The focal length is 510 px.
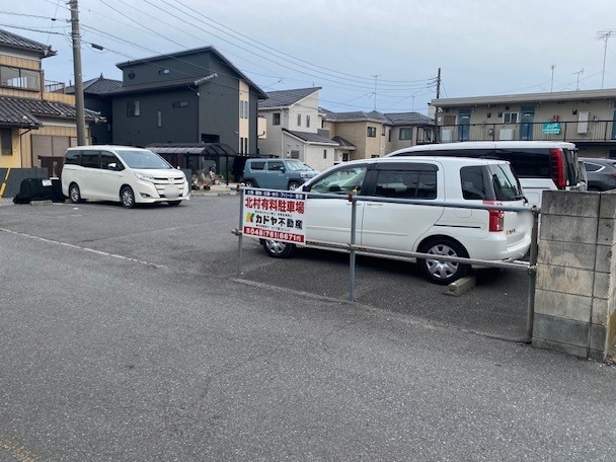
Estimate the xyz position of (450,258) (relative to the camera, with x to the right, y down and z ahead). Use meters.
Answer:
(1.51, 0.29, 5.39)

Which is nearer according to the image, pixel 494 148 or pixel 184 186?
pixel 494 148

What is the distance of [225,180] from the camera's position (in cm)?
3018

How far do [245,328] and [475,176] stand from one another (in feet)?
11.7

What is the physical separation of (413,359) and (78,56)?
62.7 ft

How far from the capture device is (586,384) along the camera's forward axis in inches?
158

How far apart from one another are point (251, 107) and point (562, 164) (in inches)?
1239

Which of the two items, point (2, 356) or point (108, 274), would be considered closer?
point (2, 356)

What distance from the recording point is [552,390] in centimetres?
391

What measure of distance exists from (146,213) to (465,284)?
34.0 feet

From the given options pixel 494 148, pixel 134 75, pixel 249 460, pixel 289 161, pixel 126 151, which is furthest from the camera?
pixel 134 75

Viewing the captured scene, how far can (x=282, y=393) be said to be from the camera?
3747mm

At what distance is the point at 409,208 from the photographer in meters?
6.79

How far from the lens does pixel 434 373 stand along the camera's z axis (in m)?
4.16

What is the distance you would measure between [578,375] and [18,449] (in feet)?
13.4

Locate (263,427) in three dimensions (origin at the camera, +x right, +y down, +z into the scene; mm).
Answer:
(-285, 1265, 3284)

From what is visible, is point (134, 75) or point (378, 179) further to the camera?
point (134, 75)

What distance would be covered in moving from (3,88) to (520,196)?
24800 mm

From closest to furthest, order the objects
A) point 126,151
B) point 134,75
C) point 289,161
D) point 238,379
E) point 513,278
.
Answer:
1. point 238,379
2. point 513,278
3. point 126,151
4. point 289,161
5. point 134,75

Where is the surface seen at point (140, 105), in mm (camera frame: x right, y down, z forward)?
(-12366, -9227, 37406)

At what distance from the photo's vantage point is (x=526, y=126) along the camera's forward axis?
1198 inches

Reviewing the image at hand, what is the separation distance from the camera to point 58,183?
17476 mm

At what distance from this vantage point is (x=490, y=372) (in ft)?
13.8
